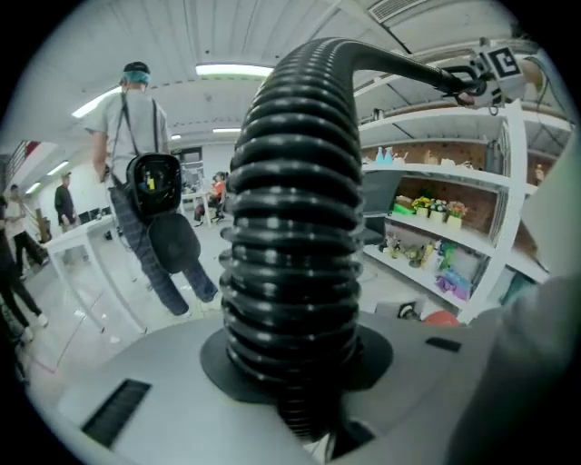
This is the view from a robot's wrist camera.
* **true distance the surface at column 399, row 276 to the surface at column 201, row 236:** 3022 mm
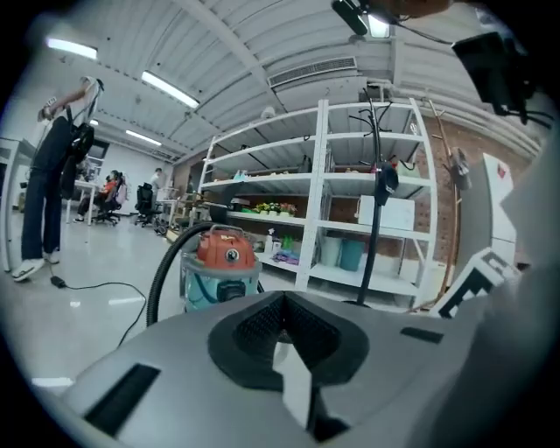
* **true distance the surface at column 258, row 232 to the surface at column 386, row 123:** 2349 mm
